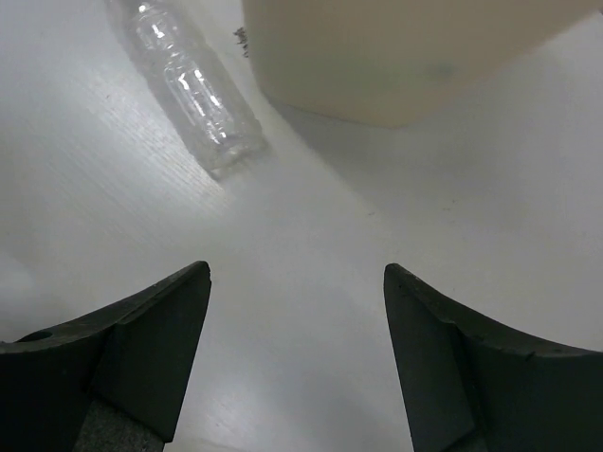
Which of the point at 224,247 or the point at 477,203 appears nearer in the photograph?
the point at 224,247

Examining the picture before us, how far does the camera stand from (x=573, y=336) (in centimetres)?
39.0

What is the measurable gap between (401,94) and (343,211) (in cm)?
12.8

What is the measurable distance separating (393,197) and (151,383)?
0.310m

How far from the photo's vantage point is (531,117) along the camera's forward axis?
1.286ft

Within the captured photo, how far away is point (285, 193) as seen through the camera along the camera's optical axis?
356 mm

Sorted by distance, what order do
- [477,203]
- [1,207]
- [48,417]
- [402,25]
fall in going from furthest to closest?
[477,203] → [1,207] → [402,25] → [48,417]

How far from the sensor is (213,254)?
34.6 centimetres

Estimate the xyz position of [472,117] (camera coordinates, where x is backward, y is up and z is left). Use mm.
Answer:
(-383, 114, -180)

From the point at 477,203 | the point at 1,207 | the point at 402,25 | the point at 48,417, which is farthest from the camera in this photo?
the point at 477,203

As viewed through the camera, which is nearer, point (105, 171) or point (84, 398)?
point (84, 398)

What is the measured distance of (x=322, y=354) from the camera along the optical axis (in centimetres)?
35.6

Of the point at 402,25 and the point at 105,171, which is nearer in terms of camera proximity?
the point at 402,25

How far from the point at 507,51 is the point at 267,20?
5.25 inches

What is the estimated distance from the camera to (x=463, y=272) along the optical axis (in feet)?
1.234

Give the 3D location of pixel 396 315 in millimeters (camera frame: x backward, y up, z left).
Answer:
(-126, -30, -33)

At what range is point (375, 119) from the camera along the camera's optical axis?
34.1 cm

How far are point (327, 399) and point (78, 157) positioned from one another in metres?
0.320

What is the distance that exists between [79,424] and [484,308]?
0.388 m

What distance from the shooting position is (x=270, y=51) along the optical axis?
25.4 centimetres

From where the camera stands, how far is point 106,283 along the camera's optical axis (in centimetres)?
33.3

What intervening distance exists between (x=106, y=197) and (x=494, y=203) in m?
0.380

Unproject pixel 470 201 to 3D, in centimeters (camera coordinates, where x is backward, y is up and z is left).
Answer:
(-38.0, 2.6, -17.5)
